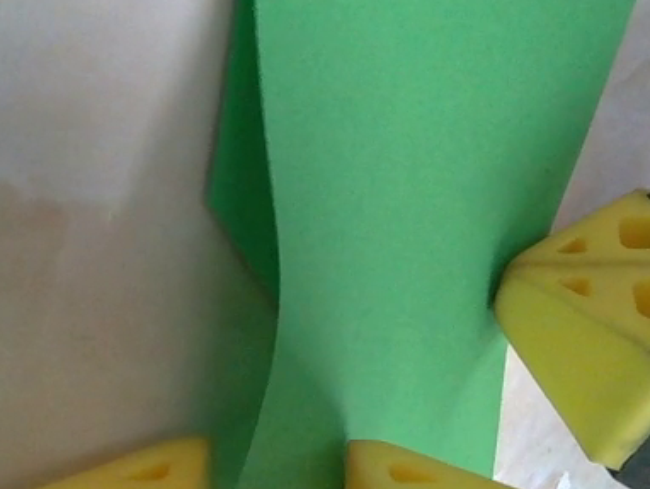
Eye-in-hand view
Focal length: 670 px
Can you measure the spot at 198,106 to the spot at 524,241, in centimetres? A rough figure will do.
9 centimeters.
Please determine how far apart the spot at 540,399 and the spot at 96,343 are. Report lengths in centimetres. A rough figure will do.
15 centimeters.
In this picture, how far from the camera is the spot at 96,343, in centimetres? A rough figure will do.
8 centimeters.
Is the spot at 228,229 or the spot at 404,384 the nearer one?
The spot at 228,229.
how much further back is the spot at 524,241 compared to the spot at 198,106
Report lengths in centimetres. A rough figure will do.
7 centimeters.
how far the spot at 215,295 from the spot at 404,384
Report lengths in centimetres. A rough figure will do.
6 centimeters.
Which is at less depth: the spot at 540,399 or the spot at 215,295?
The spot at 215,295.
